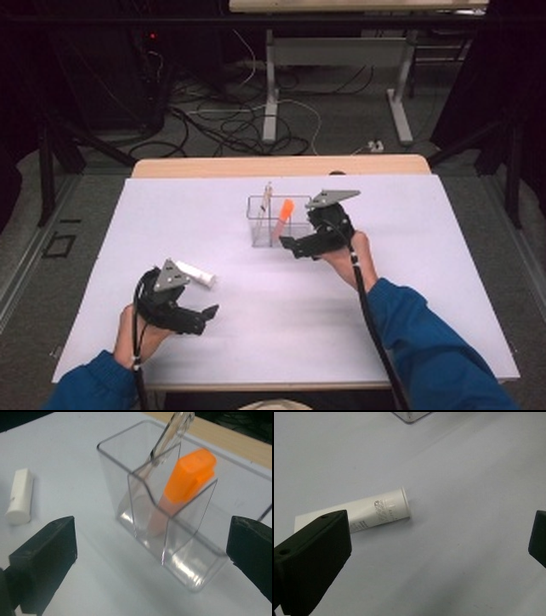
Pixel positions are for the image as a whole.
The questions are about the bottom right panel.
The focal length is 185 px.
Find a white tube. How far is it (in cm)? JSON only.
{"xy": [373, 510], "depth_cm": 14.1}
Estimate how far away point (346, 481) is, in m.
0.186
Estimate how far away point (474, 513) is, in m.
0.162
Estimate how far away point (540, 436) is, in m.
0.206
